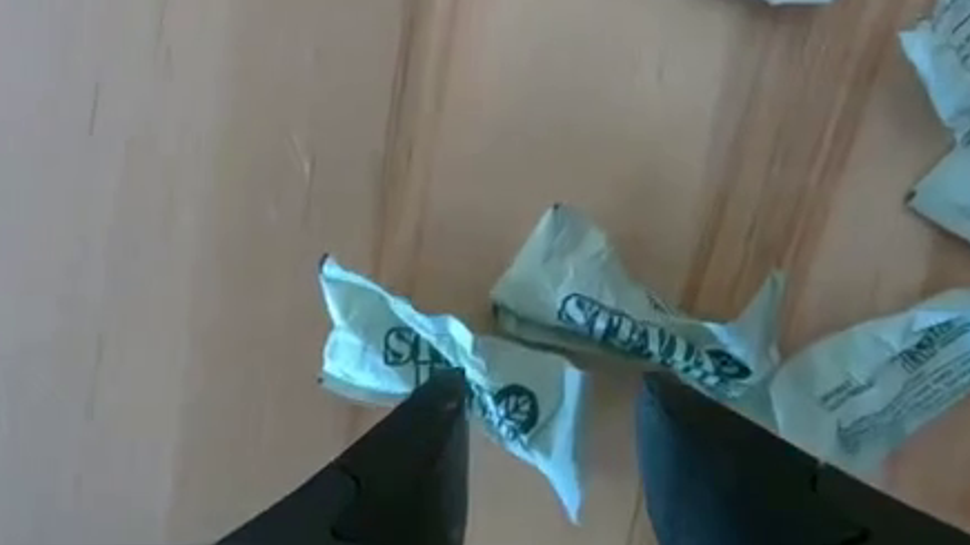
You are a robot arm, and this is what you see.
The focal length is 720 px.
What's the distance to the green-and-white packet seen at (568, 301) from the camera position? Roughly is fine. The green-and-white packet seen at (568, 301) sits about 5 inches away.
Would the tool's pointing direction hit within 0.97 inches of the green-and-white packet seen at (568, 301)? yes
